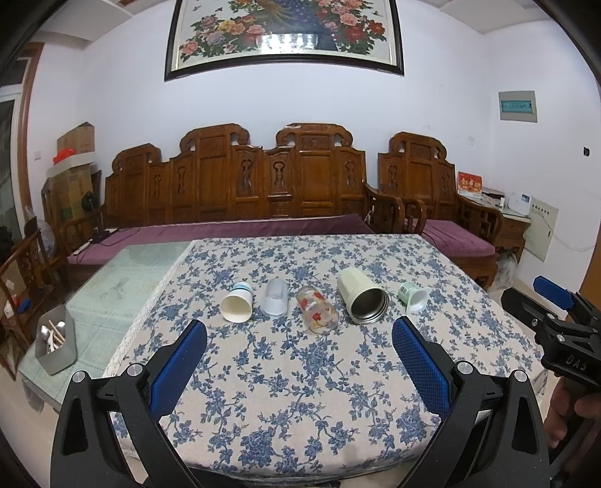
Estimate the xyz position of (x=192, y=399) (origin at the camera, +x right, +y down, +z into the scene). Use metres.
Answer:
(-0.177, 0.238, 0.296)

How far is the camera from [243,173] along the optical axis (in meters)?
1.469

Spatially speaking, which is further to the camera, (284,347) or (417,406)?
(284,347)

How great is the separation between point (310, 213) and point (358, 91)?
3.235 ft

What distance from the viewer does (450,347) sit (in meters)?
0.385

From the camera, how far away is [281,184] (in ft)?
4.914

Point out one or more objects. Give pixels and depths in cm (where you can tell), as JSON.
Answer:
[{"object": "grey cutlery holder", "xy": [56, 347]}, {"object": "white paper cup", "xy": [236, 303], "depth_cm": 46.9}, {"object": "floral tablecloth", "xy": [300, 375], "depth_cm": 35.8}, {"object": "carved wooden sofa", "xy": [244, 195], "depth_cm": 150.3}, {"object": "green label", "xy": [413, 296], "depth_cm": 49.4}, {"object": "bare glass tabletop", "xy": [124, 277]}]

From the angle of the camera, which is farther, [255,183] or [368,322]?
[255,183]

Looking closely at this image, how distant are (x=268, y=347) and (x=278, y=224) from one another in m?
1.063

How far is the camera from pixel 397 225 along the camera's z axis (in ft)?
3.335

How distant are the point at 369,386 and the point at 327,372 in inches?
3.11

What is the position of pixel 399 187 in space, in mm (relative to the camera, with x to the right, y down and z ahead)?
(728, -497, 1530)

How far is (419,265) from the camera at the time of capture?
27.79 inches

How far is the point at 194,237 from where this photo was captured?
1233 mm

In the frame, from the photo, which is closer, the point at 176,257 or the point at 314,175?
the point at 176,257

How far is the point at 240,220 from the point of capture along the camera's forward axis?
1533mm

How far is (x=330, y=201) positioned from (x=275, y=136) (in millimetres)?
595

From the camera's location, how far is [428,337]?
41.9 cm
